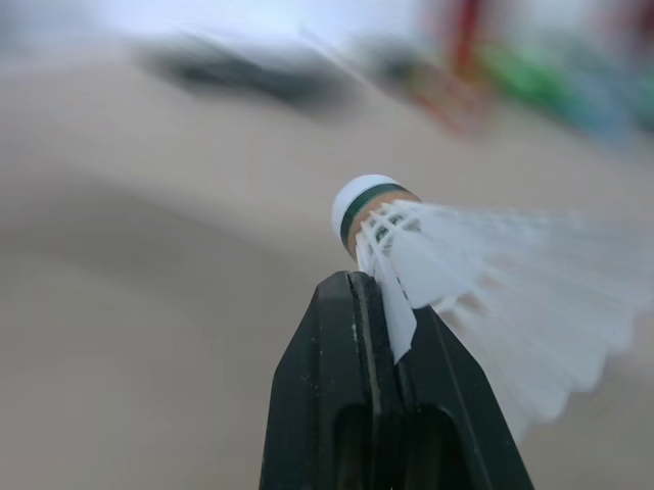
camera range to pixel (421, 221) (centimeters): 10.5
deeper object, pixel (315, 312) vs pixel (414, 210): pixel (414, 210)
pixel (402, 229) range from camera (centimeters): 9.9
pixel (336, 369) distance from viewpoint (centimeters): 6.0
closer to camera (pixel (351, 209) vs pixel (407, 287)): pixel (407, 287)
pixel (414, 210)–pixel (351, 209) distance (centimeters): 1.7
